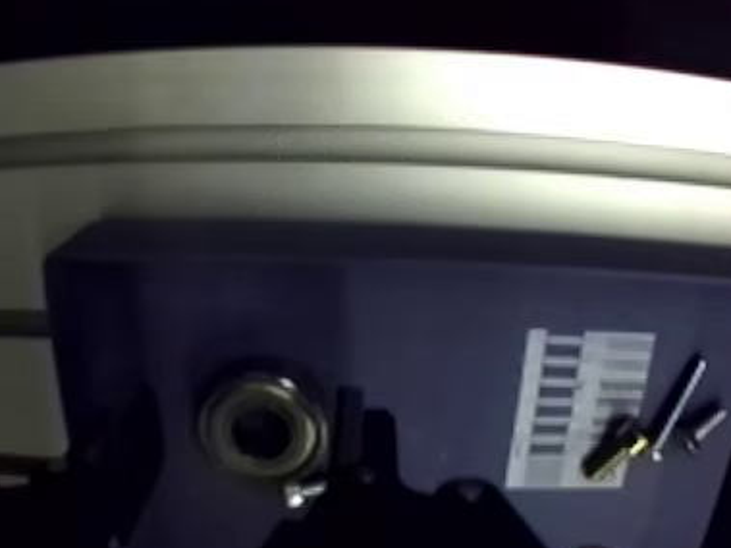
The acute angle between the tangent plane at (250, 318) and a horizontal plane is 2 deg.
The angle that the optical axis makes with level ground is 71 deg.
